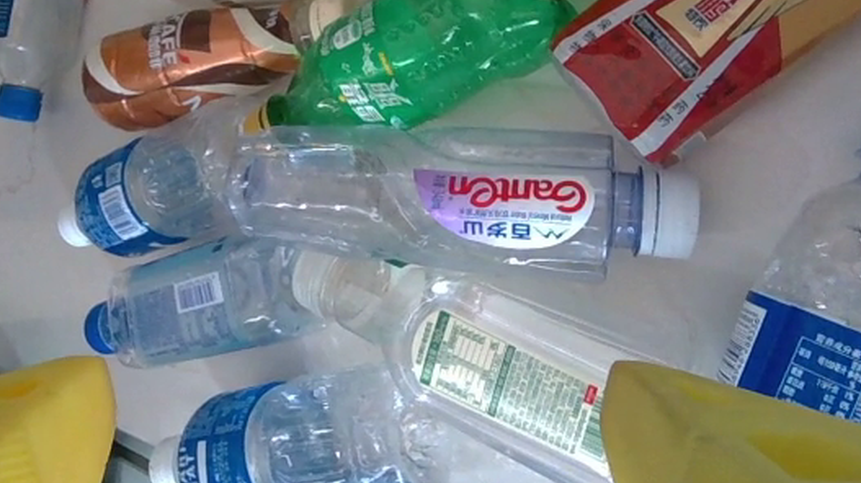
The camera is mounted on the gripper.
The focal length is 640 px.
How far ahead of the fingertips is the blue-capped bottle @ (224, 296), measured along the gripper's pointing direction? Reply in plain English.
In the gripper's forward direction, the gap from the tips to the blue-capped bottle @ (224, 296) measures 6.8 in.
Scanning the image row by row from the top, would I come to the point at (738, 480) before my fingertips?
No.
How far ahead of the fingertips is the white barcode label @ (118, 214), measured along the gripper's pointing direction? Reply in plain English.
In the gripper's forward direction, the gap from the tips to the white barcode label @ (118, 214) measures 8.8 in.
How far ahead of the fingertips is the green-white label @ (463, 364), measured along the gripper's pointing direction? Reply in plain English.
In the gripper's forward direction, the gap from the tips to the green-white label @ (463, 364) measures 4.2 in.
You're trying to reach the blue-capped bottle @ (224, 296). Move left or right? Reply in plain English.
In the photo, the blue-capped bottle @ (224, 296) is found to the left of the gripper.
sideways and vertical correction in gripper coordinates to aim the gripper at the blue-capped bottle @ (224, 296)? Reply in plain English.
The in-plane displacement from the gripper axis to the blue-capped bottle @ (224, 296) amounts to 2.4 in to the left and 4.7 in down.
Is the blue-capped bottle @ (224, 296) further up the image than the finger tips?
Yes.
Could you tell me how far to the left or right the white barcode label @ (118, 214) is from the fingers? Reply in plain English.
To line the gripper up with the white barcode label @ (118, 214), it needs to move 5.0 in to the left.
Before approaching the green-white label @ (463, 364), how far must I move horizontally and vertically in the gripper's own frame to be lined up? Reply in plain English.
The alignment correction needed for the green-white label @ (463, 364) in the gripper frame is 1.5 in to the right and 3.8 in down.
